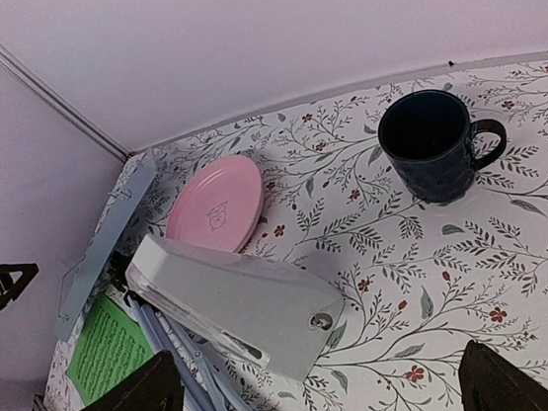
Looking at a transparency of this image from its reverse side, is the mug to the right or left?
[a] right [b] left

[b] left

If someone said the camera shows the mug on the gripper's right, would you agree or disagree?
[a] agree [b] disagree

[a] agree

